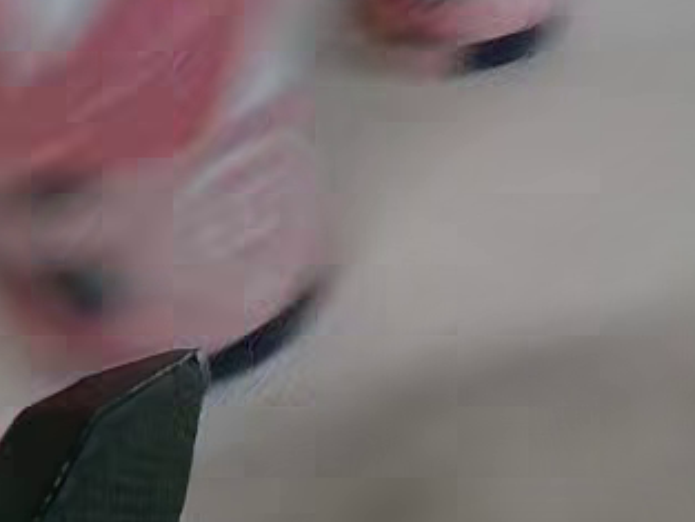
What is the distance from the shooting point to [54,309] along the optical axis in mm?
145

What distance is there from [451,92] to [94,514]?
0.196 m

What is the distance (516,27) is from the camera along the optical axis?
0.795 ft

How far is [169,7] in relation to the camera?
121 mm

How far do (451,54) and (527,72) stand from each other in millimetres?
25

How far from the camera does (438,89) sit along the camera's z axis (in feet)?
0.826

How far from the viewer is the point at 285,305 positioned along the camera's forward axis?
167mm

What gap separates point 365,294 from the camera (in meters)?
0.191

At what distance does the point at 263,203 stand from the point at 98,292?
30mm

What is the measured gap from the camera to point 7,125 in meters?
0.121

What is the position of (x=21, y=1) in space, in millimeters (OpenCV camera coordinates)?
(-39, -31, 112)

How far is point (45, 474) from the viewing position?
70 mm

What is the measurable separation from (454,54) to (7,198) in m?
0.149

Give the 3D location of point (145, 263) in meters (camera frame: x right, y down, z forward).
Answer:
(-0.031, 0.000, 0.142)

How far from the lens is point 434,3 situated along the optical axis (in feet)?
0.774

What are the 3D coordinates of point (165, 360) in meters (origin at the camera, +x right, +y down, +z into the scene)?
(-0.019, 0.011, 0.097)

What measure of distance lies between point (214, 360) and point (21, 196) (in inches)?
1.90
